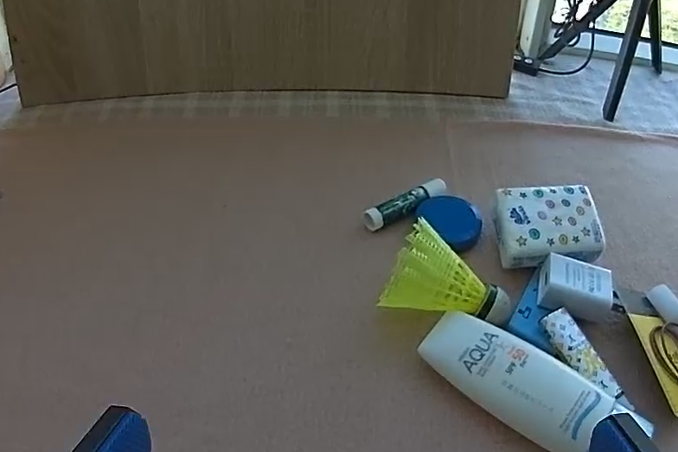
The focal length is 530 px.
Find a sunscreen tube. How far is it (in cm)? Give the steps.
Pixel: (505, 373)
Edge pixels: (496, 417), (538, 349)
Apparent size = √((538 − 496)² + (417 − 349)²) = 80 px
Actual size ≈ 4.5 cm
Distance = focal length × actual size / apparent size = 530 × 4.5 / 80 = 29.8 cm
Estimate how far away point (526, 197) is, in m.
0.362
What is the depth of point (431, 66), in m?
0.510
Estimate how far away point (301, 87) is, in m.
0.519
